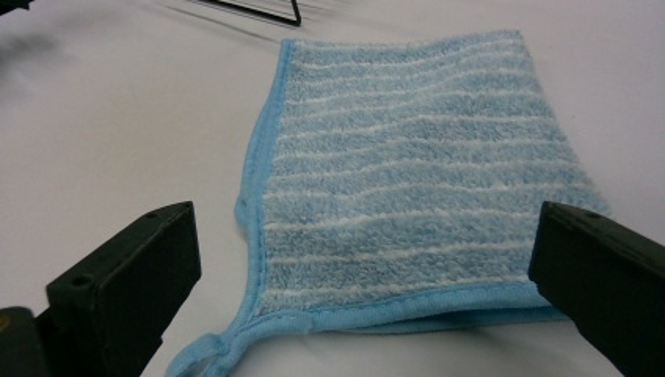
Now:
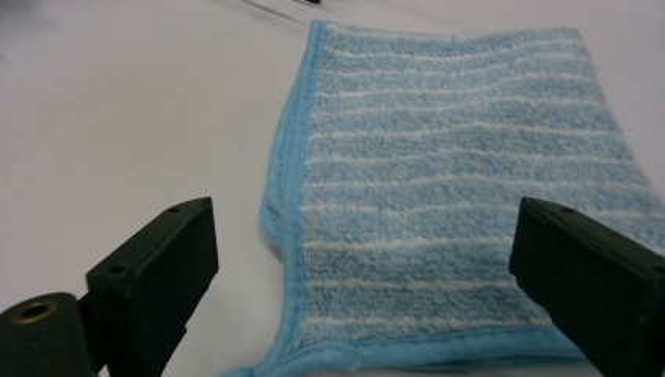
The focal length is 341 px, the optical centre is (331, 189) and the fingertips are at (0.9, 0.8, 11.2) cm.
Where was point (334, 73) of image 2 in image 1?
[302, 83]
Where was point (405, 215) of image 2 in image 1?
[354, 198]
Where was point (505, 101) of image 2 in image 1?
[447, 95]
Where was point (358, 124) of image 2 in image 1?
[319, 125]
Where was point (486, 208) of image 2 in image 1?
[423, 186]
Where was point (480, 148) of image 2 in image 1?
[423, 137]
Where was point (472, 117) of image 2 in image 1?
[418, 111]
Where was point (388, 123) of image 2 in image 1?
[345, 122]
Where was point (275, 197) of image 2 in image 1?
[245, 191]
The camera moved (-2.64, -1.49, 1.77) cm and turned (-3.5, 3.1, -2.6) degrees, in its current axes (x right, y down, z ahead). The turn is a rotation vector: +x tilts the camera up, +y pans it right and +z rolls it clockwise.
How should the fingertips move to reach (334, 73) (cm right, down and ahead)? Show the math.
Same point in image 1: (302, 83)
Lens distortion: small
Corrected for the turn = (302, 83) rotated by (3.5, -3.1, 2.6) degrees = (288, 57)
Disparity in x = 288 - 334 = -46 px
Pixels from centre = 288 - 331 = -43 px
Depth = (focal length × move right - pixels from centre × move ahead) / disparity = (341 × (-2.64) - (-43) × 1.77) / (-46) = (-900.24 - (-76.11)) / (-46) = -824.13 / (-46) = 17.9 cm
Right of the camera = (x - centre x) × depth / focal length = (334 - 331) × 17.9 / 341 = 0.2 cm
Down from the camera = (y - centre y) × depth / focal length = (73 - 189) × 17.9 / 341 = -6.1 cm
From the fingertips = (right, down, depth) - fingertips = (0.2, -6.1, 17.9) - (0.9, 0.8, 11.2) = (-0.7, -6.9, 6.7) cm
Is that point where the fingertips would close? no
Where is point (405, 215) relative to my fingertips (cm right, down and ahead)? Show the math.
Same point in image 1: (354, 198)
Lens distortion: small
Corrected for the turn = (354, 198) rotated by (3.5, -3.1, 2.6) degrees = (336, 178)
Disparity in x = 336 - 405 = -69 px
Pixels from centre = 336 - 331 = 5 px
Depth = (focal length × move right - pixels from centre × move ahead) / disparity = (341 × (-2.64) - 5 × 1.77) / (-69) = (-900.24 - 8.85) / (-69) = -909.09 / (-69) = 13.2 cm
Right of the camera = (x - centre x) × depth / focal length = (405 - 331) × 13.2 / 341 = 2.9 cm
Down from the camera = (y - centre y) × depth / focal length = (215 - 189) × 13.2 / 341 = 1.0 cm
From the fingertips = (right, down, depth) - fingertips = (2.9, 1.0, 13.2) - (0.9, 0.8, 11.2) = (2.0, 0.2, 2.0) cm
Is that point where the fingertips would close? no
